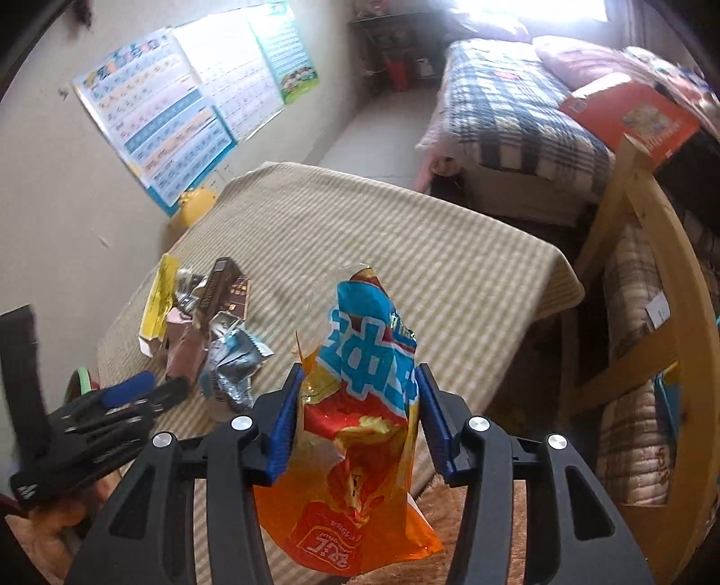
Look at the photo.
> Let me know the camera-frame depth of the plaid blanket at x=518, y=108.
28.6 cm.
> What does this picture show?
A black gripper holds a colorful plastic snack bag over a table with a checked cloth and some crumpled wrappers and boxes, in a room with beds and posters on the wall.
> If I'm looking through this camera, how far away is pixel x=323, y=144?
132.0 cm.
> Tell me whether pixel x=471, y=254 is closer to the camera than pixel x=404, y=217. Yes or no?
Yes.
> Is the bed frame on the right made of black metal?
No, it's light-colored wood.
